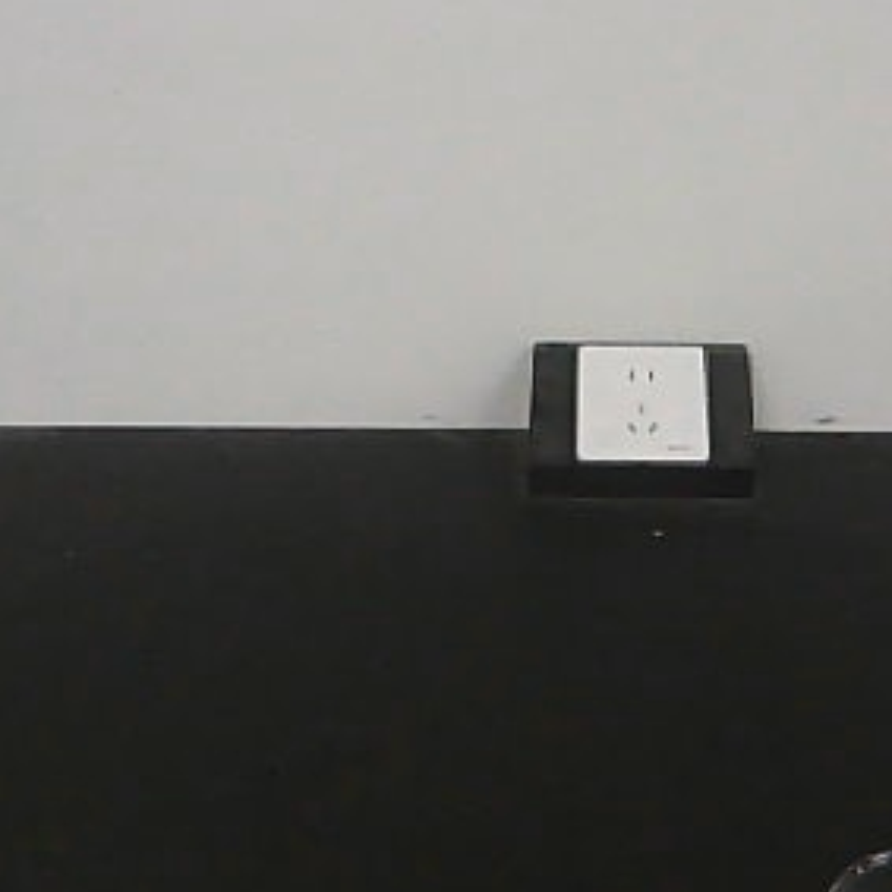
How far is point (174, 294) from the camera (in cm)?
104.0
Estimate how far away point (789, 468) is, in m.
1.036
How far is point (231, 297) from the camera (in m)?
1.040
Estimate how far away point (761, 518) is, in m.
0.990
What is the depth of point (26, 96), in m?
0.988
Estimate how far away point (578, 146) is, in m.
0.999
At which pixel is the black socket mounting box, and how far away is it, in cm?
(732, 471), 99.2 cm
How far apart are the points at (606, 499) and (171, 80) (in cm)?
38.1
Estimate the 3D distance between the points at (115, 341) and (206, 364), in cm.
6.3
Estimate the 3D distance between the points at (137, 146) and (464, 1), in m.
0.234
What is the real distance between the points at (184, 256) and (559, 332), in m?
0.254
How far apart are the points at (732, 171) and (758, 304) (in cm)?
9.6
